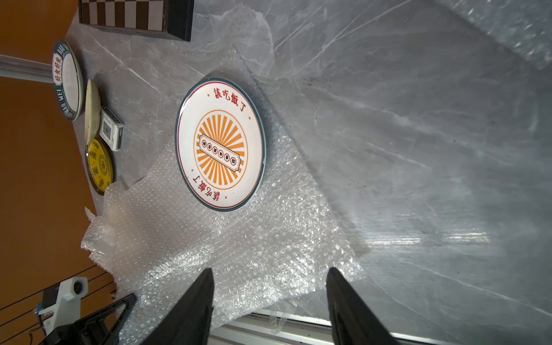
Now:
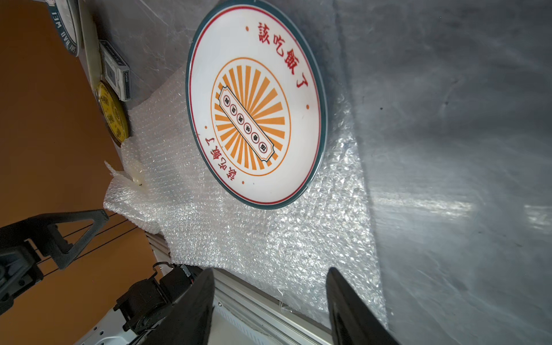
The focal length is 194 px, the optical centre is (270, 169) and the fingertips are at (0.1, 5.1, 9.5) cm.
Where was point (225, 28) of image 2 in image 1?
[200, 93]
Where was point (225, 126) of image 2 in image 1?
[206, 162]
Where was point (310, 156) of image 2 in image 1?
[260, 155]
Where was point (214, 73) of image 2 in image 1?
[194, 129]
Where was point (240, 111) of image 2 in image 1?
[214, 145]
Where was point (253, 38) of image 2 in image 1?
[217, 98]
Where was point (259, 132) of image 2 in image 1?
[228, 151]
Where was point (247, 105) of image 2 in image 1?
[219, 139]
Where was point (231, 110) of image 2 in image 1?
[208, 147]
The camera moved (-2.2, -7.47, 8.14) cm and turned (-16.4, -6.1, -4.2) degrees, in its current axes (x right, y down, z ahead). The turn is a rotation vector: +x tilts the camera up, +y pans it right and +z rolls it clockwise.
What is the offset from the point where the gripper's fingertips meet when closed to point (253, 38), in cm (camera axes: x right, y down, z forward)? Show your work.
Same point in image 1: (217, 98)
Lens distortion: small, but non-square pixels can throw off triangulation
Depth ≈ 17.0 cm
Right of the camera ≈ -1.5 cm
Down from the camera ≈ -10.7 cm
From the fingertips = (right, down, depth) - fingertips = (-1.5, -10.7, 17.0) - (0.1, 5.1, 9.5) = (-1.6, -15.8, 7.5) cm
If I closed now, would that point be between the fingertips? no
